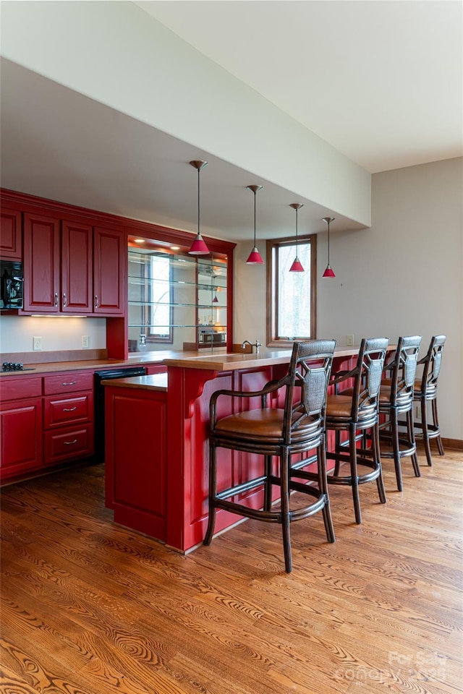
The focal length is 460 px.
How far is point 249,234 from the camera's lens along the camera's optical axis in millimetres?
5512

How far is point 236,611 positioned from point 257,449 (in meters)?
0.72

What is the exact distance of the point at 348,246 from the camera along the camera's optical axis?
5.16 meters

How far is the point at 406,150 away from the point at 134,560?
4.03 m

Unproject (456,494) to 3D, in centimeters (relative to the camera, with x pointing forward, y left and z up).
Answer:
(327, -160, -104)

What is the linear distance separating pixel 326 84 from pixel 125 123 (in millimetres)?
1496

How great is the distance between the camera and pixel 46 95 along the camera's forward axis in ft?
6.97

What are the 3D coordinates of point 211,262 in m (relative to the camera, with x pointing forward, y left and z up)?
(5.93, 0.26, 1.09)

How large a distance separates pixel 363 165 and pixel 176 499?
150 inches

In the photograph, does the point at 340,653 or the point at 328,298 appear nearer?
the point at 340,653

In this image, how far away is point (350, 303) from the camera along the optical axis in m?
5.16

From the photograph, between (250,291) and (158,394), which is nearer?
(158,394)

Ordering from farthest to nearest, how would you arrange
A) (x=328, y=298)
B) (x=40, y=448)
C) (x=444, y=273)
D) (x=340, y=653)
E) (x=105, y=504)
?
(x=328, y=298) > (x=444, y=273) > (x=40, y=448) > (x=105, y=504) > (x=340, y=653)

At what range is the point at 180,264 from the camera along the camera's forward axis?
18.2 feet

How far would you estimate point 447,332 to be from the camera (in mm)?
4512

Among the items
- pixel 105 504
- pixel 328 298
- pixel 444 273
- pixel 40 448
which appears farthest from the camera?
pixel 328 298

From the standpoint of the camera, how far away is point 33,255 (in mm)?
3875

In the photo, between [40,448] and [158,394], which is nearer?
[158,394]

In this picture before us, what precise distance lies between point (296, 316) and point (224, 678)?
4.47m

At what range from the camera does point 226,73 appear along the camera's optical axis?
2.88m

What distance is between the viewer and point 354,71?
2930mm

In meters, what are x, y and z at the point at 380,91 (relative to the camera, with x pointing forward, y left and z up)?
(3.20, -1.03, 1.77)

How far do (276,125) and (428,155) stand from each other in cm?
183
